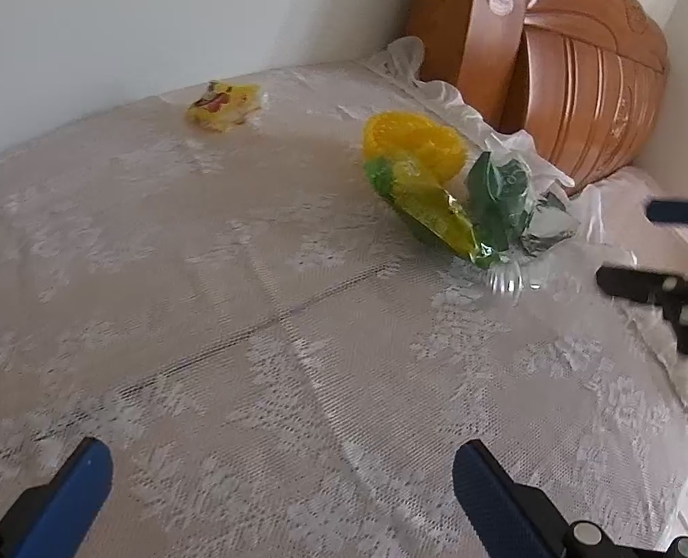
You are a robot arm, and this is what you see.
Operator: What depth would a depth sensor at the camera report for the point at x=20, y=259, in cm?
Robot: About 22.3 centimetres
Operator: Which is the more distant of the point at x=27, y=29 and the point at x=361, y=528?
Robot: The point at x=27, y=29
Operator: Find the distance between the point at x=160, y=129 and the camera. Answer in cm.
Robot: About 33.4 centimetres
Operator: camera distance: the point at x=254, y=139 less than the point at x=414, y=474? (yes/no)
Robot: No
